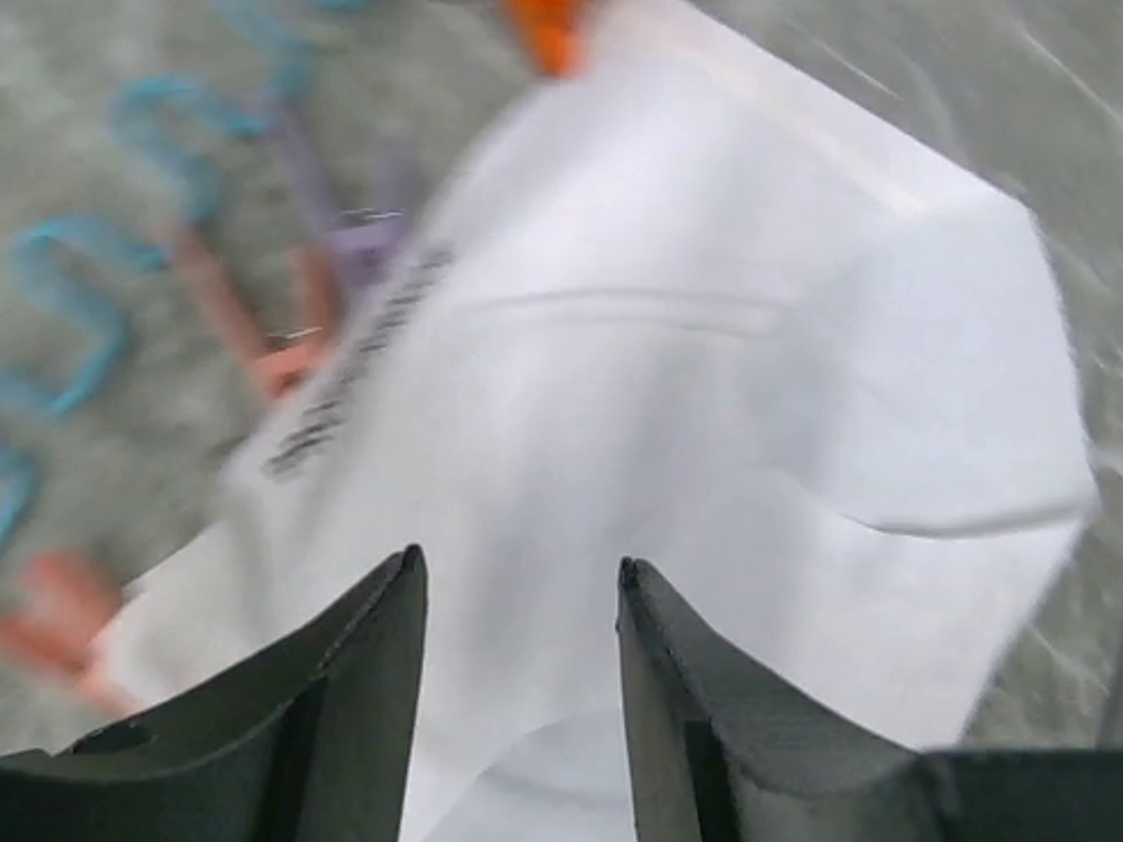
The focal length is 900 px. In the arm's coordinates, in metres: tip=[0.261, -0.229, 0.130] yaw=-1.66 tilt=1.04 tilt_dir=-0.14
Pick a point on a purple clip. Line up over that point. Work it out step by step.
Purple clip: pixel (360, 236)
Spot straight below the gripper: (505, 592)
Offset right in the image ≈ -0.044 m
Offset up in the image ≈ 0.102 m
Image right, in the arm's axes = (cos(yaw), sin(yaw)) = (cos(-1.66), sin(-1.66)) = (-0.089, -0.996)
Image up, in the arm's axes = (-sin(yaw), cos(yaw)) = (0.996, -0.089)
Move = offset right × image right + offset up × image up = -0.044 × (-0.089, -0.996) + 0.102 × (0.996, -0.089) = (0.106, 0.035) m
Goal = tip + move = (0.261, -0.229) + (0.106, 0.035) = (0.367, -0.194) m
Distance to move = √(0.106² + 0.035²) = 0.112 m
Lined up before moving (within 0.02 m)? 0.112 ≥ 0.02, so no
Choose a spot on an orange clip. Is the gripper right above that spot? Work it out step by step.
Orange clip: pixel (277, 371)
Spot straight below the gripper: (505, 592)
Offset right in the image ≈ -0.065 m
Offset up in the image ≈ 0.060 m
Image right, in the arm's axes = (cos(yaw), sin(yaw)) = (cos(-1.66), sin(-1.66)) = (-0.089, -0.996)
Image up, in the arm's axes = (-sin(yaw), cos(yaw)) = (0.996, -0.089)
Move = offset right × image right + offset up × image up = -0.065 × (-0.089, -0.996) + 0.060 × (0.996, -0.089) = (0.066, 0.059) m
Goal = tip + move = (0.261, -0.229) + (0.066, 0.059) = (0.327, -0.170) m
Distance to move = √(0.066² + 0.059²) = 0.089 m
Lined up (within 0.02 m)? 0.089 ≥ 0.02, so no
